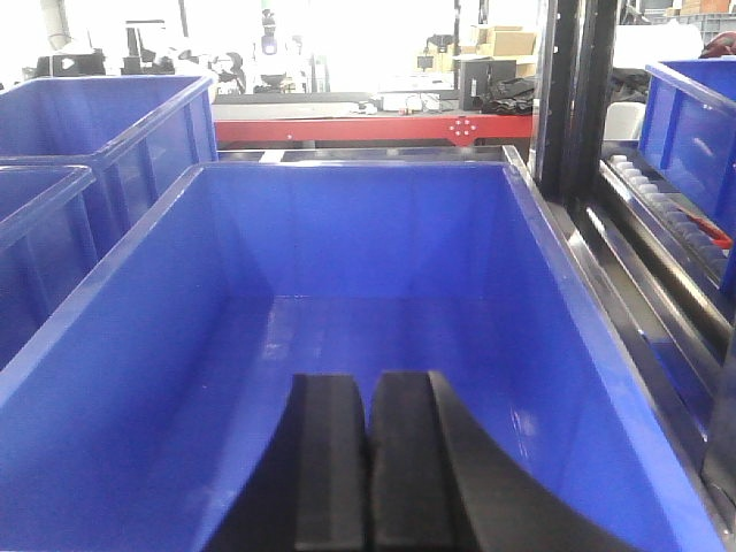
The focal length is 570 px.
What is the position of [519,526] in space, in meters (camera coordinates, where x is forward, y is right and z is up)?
(0.069, 0.018, -0.033)

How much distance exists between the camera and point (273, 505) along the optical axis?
2.99 inches

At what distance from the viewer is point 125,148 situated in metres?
0.725

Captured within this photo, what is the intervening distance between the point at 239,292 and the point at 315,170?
18.2cm

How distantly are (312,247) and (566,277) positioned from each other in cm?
32.9

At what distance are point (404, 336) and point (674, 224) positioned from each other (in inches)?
18.90

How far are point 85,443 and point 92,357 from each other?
0.186 ft

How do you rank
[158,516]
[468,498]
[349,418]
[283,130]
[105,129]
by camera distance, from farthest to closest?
1. [283,130]
2. [105,129]
3. [158,516]
4. [349,418]
5. [468,498]

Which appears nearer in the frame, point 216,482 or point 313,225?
point 216,482

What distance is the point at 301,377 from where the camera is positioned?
4.26 inches

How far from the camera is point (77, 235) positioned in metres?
0.620

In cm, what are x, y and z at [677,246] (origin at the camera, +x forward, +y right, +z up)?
(76.1, 41.2, 1.4)

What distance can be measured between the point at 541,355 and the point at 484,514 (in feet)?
1.279

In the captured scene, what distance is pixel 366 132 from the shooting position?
217.7 centimetres

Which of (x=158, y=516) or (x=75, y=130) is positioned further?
(x=75, y=130)

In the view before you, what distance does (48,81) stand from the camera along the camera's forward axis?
3.470ft

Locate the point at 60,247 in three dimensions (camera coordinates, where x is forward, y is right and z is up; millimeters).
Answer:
(587, -315, 9)

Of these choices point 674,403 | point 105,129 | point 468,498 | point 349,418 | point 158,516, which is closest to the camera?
point 468,498

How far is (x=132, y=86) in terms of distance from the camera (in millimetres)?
1051

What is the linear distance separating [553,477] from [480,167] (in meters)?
0.328

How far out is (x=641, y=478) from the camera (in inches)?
10.41

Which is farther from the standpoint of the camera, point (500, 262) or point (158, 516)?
point (500, 262)

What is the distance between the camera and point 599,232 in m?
0.865
